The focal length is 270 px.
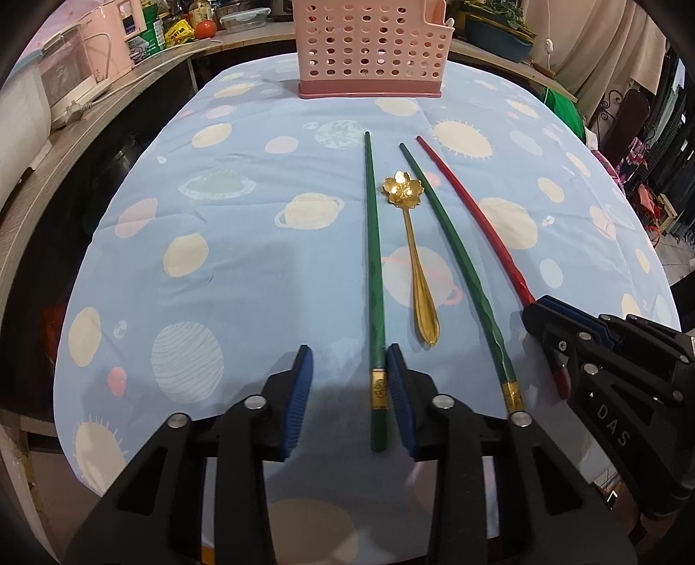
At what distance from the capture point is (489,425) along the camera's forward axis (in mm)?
69

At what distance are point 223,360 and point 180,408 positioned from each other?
0.039 metres

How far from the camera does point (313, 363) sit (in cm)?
12.6

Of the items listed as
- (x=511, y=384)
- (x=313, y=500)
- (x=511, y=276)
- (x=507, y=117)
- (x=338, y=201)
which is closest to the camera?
(x=313, y=500)

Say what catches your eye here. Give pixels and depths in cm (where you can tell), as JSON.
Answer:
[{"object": "counter", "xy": [243, 260], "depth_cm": 15.3}, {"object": "pink basket", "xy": [369, 47]}]

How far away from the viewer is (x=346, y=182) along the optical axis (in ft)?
0.611

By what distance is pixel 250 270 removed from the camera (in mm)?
150

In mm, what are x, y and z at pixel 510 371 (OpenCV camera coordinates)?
(89, 49, 120)

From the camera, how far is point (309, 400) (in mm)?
118

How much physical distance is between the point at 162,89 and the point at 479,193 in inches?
26.54

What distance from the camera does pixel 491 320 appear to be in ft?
0.441

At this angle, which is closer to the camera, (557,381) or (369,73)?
(557,381)

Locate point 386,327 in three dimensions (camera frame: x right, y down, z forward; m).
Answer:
(0.020, 0.024, 0.136)

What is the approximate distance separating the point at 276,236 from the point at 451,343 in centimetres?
12.1

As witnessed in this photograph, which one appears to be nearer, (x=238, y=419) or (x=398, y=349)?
(x=238, y=419)

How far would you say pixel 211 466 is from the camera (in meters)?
0.097

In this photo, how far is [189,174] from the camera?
0.635 feet

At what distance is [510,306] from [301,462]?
0.145 meters
